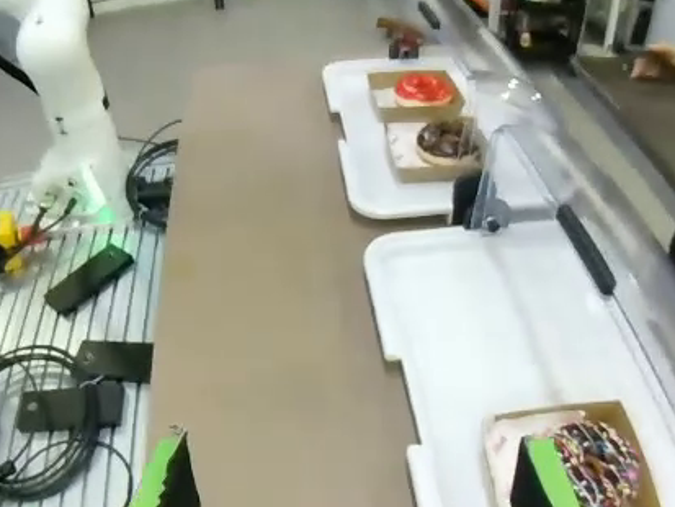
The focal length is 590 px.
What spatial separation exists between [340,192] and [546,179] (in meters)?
0.356

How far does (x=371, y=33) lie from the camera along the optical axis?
10.900 ft

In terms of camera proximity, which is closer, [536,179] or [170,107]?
[536,179]

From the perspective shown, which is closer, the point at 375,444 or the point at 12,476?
the point at 375,444

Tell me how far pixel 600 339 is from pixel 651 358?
0.839ft

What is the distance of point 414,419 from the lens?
1.757 feet

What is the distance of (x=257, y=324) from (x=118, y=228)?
0.478 m

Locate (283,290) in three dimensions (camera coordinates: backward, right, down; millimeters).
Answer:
(-672, -61, 42)

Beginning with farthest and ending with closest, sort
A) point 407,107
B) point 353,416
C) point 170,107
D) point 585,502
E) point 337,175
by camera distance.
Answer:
point 170,107
point 407,107
point 337,175
point 353,416
point 585,502

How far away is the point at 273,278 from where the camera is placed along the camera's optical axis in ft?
2.255

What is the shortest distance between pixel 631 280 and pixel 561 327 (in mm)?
225

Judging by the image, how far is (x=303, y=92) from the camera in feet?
3.386

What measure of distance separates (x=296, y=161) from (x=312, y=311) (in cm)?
29.7

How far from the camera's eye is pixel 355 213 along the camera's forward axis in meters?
0.770

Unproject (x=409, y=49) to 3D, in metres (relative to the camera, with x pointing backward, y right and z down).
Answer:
(-1.042, 0.132, -0.374)

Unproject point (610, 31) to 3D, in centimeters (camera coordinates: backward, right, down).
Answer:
(-309.8, 160.9, -132.9)

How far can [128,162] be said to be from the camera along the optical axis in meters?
1.107

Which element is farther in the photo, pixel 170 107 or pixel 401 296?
pixel 170 107

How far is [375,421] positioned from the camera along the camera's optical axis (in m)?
0.543

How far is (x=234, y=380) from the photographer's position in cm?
58.1

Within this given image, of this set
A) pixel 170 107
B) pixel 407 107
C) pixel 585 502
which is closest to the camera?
pixel 585 502

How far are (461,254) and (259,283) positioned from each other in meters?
0.240

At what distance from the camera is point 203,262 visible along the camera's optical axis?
2.342 ft
